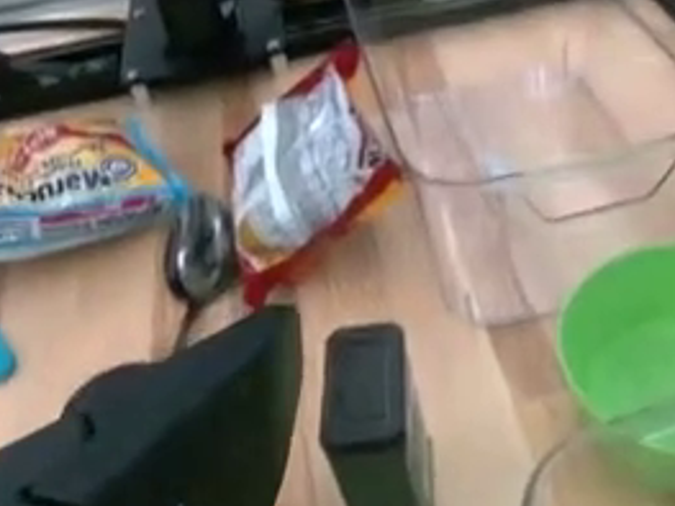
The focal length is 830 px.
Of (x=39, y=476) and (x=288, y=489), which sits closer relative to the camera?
(x=39, y=476)

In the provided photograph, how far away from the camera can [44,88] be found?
676mm

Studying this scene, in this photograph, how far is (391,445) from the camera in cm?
30.3

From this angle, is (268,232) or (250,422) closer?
(250,422)

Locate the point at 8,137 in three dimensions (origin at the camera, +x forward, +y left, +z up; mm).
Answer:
(561, 203, 74)

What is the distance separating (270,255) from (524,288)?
14.3 cm

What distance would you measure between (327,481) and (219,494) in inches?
12.44

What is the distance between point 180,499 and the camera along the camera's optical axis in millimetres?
77

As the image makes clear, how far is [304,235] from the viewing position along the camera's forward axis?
45.9cm

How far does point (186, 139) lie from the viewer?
0.623m

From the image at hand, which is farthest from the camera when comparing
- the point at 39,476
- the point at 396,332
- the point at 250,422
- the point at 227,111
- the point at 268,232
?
the point at 227,111

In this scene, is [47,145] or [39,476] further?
[47,145]

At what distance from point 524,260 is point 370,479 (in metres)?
0.140

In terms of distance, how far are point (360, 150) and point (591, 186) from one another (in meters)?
0.139

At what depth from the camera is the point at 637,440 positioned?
0.316 meters

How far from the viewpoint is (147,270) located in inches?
20.65

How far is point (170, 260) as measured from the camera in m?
0.499

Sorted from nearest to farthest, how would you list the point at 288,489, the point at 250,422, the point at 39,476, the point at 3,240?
the point at 39,476 → the point at 250,422 → the point at 288,489 → the point at 3,240

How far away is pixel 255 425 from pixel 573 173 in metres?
0.293

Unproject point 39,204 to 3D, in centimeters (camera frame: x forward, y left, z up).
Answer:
(51.6, 16.9, 2.9)

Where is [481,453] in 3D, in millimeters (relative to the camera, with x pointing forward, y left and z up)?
(381, -66, -91)

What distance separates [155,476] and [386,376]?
25.2 centimetres

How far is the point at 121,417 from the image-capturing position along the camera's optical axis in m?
0.079
